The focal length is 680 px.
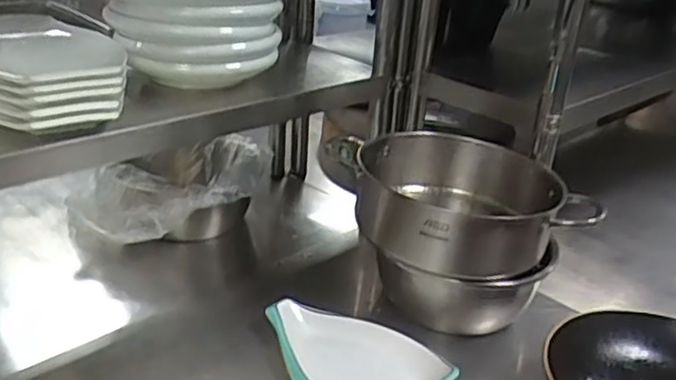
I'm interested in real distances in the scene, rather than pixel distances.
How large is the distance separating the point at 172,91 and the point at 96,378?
42.0cm

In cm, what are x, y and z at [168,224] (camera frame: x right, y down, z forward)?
(-26.7, 5.4, 107.2)

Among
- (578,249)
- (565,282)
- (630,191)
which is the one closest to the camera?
(565,282)

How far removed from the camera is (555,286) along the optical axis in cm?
111.1

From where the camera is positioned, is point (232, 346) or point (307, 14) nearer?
point (232, 346)

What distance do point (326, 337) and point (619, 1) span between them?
6.555 ft

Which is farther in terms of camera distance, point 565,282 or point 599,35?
point 599,35

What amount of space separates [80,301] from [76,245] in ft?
0.323

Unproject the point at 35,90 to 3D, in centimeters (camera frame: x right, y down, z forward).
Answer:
(-34.1, -11.2, 76.7)

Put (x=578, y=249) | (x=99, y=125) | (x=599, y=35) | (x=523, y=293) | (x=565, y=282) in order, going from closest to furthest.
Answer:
(x=99, y=125), (x=523, y=293), (x=565, y=282), (x=578, y=249), (x=599, y=35)

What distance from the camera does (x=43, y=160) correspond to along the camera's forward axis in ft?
2.554

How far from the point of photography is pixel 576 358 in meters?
0.865

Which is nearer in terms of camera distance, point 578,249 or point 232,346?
point 232,346

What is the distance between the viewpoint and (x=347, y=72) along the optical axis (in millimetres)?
1159

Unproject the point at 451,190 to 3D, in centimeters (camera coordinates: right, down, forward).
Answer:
(19.0, 0.1, 114.0)

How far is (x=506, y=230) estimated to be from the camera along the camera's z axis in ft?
2.766

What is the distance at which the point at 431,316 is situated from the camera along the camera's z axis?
94.0 cm

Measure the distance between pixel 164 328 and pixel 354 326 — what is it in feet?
0.844

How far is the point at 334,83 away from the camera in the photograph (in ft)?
3.693

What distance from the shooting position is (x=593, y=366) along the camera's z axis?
86.7 centimetres

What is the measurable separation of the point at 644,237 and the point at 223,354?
0.908m

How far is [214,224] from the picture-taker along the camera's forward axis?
3.868 feet

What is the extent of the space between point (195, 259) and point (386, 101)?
1.440 feet
